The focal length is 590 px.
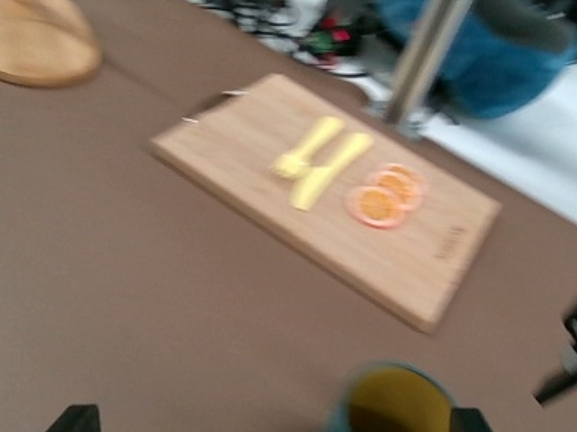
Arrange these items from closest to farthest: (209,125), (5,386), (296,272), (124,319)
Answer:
(5,386), (124,319), (296,272), (209,125)

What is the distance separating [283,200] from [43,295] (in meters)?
0.240

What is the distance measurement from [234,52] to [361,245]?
377 mm

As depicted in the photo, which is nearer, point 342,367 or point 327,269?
point 342,367

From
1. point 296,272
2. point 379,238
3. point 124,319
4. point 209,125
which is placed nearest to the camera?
point 124,319

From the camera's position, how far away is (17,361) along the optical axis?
1.381 feet

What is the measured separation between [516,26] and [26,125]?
0.657 m

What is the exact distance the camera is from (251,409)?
44.1 centimetres

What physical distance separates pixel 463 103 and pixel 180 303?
0.558 meters

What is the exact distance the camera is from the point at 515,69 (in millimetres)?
795

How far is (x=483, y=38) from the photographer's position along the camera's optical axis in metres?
0.795

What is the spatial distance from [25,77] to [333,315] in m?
0.414

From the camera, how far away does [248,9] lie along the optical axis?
918 mm

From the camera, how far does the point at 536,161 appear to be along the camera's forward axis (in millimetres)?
845

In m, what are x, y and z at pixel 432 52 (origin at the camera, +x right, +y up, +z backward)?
(0.175, 0.198, -0.712)

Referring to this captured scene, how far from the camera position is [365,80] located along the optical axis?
34.70 inches

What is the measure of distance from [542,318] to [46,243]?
481 mm

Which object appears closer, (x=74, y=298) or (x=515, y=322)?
(x=74, y=298)

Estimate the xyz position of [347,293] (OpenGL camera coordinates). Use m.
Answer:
(0.055, -0.073, -0.550)

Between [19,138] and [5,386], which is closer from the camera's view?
[5,386]

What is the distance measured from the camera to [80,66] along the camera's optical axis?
680 mm

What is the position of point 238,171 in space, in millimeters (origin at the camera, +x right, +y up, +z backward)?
(-51, 45, -612)

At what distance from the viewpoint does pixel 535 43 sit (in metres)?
0.801
